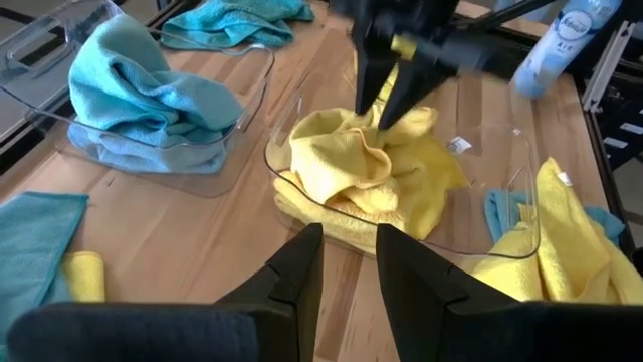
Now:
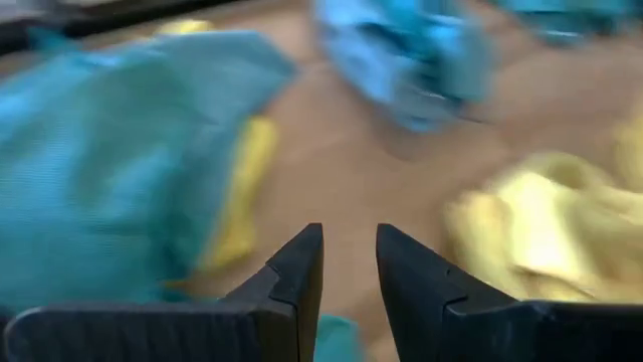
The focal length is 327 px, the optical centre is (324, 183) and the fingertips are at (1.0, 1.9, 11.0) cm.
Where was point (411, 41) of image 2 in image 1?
[153, 117]
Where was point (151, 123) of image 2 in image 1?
out of view
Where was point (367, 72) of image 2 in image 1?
[143, 159]
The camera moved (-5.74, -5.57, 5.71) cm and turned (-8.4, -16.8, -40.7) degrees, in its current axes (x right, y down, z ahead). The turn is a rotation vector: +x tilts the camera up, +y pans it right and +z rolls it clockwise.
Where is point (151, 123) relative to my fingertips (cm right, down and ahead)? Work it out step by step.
Same point in image 1: out of view, so can't triangulate
Depth ~ 21.9 cm
Right of the camera = (x - centre x) * depth / focal length = (151 - 324) * 21.9 / 327 = -11.6 cm
Down from the camera = (y - centre y) * depth / focal length = (123 - 183) * 21.9 / 327 = -4.0 cm
From the fingertips = (right, down, depth) - fingertips = (-11.6, -4.0, 21.9) - (1.0, 1.9, 11.0) = (-12.6, -5.9, 10.9) cm
Between the fingers? no
